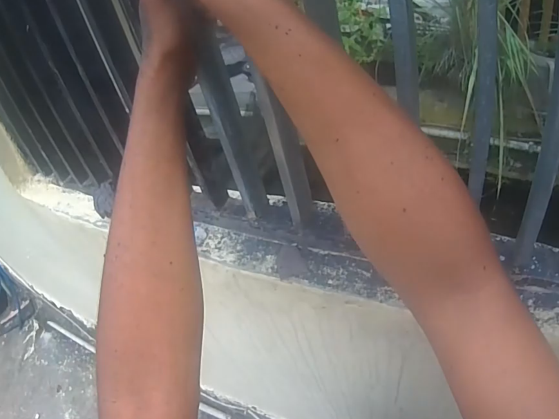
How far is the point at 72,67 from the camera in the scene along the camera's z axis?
0.454 m

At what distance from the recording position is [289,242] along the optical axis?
501 mm

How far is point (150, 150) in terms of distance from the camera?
286 mm

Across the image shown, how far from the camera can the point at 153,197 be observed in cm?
28.0

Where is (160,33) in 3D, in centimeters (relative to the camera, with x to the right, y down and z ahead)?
(-9.3, -14.0, 28.3)

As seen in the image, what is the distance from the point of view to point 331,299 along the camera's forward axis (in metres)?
0.451

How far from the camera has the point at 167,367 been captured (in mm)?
253

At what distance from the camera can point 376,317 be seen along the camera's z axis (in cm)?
43.7

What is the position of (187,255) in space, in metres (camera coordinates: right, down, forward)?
(-0.069, 0.035, 0.294)

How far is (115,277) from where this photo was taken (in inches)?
10.39

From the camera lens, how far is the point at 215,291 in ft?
1.886
